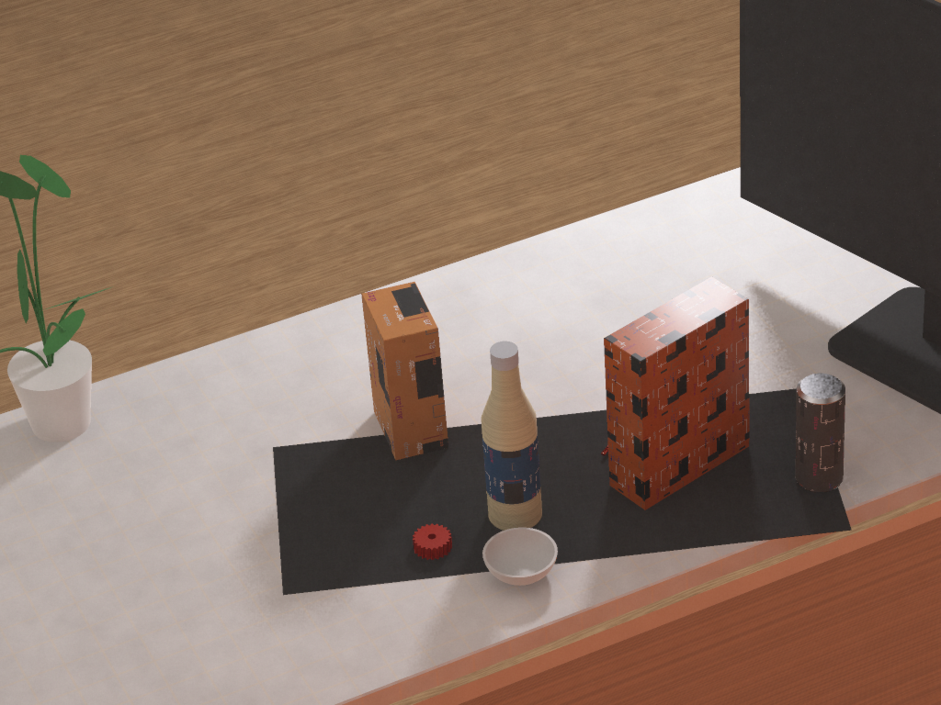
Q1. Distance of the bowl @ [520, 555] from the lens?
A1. 10 ft

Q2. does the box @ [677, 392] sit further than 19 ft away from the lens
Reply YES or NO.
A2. NO

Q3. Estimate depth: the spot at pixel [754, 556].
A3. 10 ft

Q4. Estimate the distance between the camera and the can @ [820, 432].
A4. 10 ft

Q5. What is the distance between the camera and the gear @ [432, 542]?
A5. 10 ft

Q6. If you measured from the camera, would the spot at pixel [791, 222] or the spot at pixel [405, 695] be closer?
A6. the spot at pixel [405, 695]

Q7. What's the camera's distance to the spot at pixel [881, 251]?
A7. 11 ft

